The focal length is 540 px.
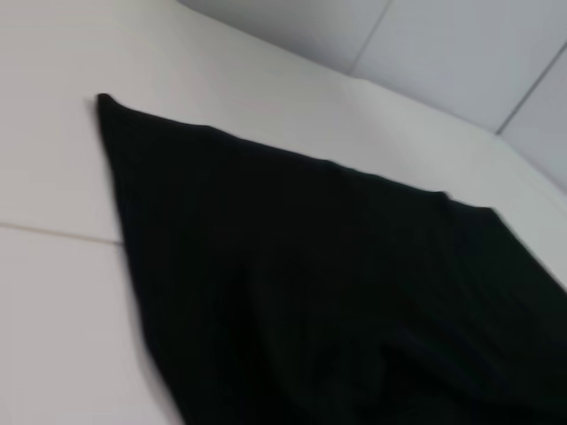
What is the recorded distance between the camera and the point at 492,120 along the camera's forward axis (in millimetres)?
1121

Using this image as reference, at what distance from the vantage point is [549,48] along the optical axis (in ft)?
3.432

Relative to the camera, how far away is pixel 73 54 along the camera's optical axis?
0.503m

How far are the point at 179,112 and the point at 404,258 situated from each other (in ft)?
0.820

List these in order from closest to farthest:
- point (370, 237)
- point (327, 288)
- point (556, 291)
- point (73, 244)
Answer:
point (73, 244) < point (327, 288) < point (370, 237) < point (556, 291)

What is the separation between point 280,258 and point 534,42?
2.883 feet

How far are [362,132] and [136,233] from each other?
17.99 inches

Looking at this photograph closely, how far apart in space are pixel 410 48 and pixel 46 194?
0.797 metres

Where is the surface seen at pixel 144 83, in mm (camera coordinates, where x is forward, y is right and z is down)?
(528, -129, -129)

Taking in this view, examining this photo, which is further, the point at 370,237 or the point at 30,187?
the point at 370,237

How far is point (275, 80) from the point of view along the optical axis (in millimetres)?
727

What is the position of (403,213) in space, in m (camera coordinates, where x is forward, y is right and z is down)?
(0.565, 0.132, -0.002)

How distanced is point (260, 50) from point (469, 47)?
0.428 meters

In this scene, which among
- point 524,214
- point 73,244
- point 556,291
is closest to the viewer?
point 73,244

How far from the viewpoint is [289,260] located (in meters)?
0.394

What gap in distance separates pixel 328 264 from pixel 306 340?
94 mm

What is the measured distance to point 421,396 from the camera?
1.147ft

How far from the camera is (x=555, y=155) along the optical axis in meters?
1.041

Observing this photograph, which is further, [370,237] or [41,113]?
[370,237]

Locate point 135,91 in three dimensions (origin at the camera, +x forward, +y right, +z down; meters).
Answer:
(0.505, -0.132, -0.116)

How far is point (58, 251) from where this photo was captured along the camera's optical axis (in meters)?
0.304

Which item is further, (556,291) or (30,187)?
(556,291)

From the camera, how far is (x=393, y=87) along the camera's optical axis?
1.015 metres
